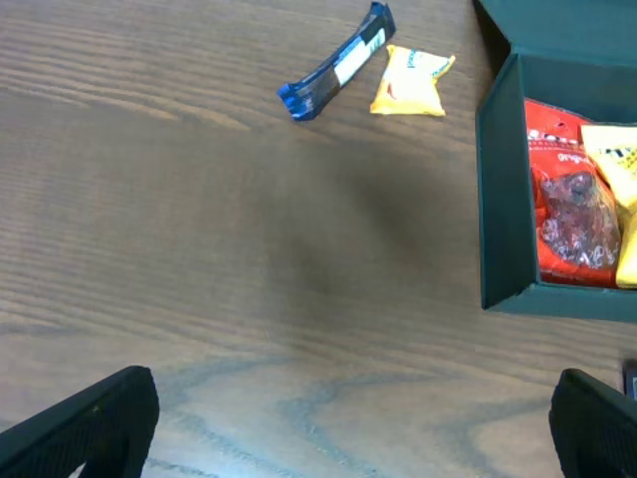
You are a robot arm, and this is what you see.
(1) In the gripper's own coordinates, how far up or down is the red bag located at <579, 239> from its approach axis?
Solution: 65 millimetres down
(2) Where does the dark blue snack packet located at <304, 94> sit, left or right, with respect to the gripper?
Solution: Left
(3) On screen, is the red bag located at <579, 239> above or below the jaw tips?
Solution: Above
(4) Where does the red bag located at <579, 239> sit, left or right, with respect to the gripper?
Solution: Right
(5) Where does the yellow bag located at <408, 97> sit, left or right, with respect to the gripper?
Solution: Right
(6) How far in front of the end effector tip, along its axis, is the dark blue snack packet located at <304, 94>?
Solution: Approx. 298 millimetres
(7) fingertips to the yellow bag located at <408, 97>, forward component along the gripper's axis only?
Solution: Approx. 309 millimetres
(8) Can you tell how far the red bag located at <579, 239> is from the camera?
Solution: Approx. 312 millimetres
